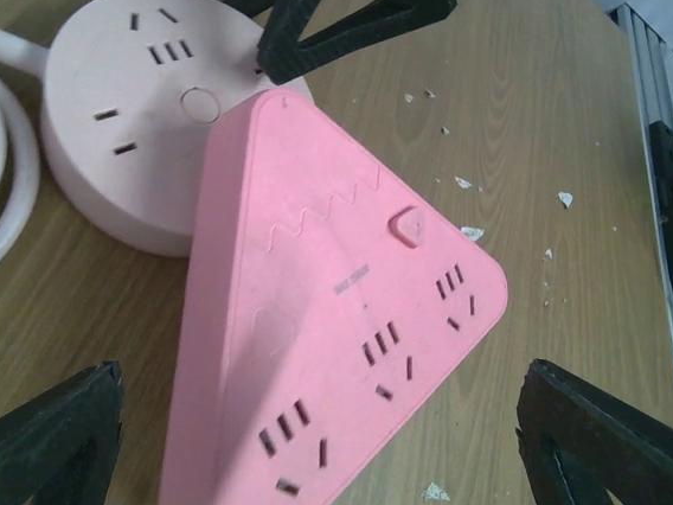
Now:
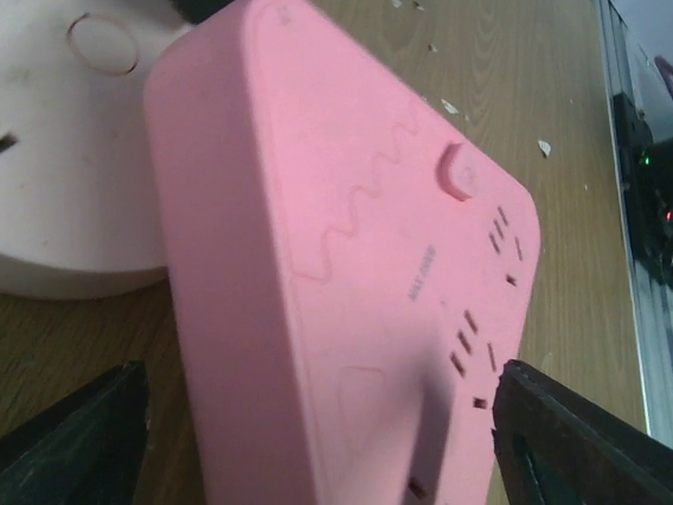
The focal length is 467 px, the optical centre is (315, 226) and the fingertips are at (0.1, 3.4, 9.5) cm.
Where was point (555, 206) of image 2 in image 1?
[577, 255]
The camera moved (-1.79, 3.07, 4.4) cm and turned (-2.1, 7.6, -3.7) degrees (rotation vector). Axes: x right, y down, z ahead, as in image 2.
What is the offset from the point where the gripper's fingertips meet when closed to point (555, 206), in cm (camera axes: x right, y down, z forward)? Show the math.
Match in image 1: (577, 255)
Lens distortion: small
Corrected for the turn = (577, 255) rotated by (2.1, -7.6, 3.7) degrees = (499, 250)
Disparity in x = 499 - 555 = -56 px
Pixels from centre = 499 - 315 = 184 px
Depth = (focal length × move right - pixels from centre × move ahead) / disparity = (467 × (-1.79) - 184 × 4.4) / (-56) = (-835.93 - 809.6) / (-56) = -1645.53 / (-56) = 29.4 cm
Right of the camera = (x - centre x) × depth / focal length = (555 - 315) × 29.4 / 467 = 15.1 cm
Down from the camera = (y - centre y) × depth / focal length = (206 - 226) × 29.4 / 467 = -1.3 cm
Offset = (right, down, depth) - fingertips = (15.1, -1.3, 29.4) - (0.1, 3.4, 9.5) = (15.0, -4.7, 19.9) cm
Between the fingers? no
